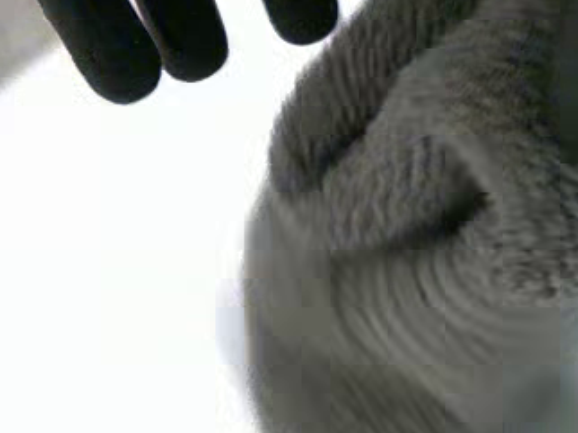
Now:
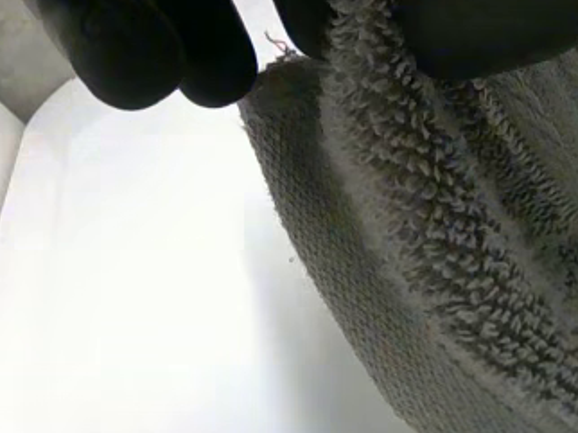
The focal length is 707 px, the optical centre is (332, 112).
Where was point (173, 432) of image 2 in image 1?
out of view
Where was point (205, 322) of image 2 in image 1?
out of view
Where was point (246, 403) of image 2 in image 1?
out of view
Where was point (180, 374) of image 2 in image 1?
out of view
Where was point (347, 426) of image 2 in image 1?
out of view
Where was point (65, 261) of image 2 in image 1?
out of view
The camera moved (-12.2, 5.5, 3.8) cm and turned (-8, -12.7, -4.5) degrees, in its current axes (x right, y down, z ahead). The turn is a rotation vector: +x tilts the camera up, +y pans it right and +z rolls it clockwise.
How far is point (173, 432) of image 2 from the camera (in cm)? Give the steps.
Match in image 1: out of view, so can't triangulate
Estimated depth: about 28.8 cm
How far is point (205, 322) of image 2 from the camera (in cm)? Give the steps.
Match in image 1: out of view, so can't triangulate
Estimated depth: about 32.6 cm
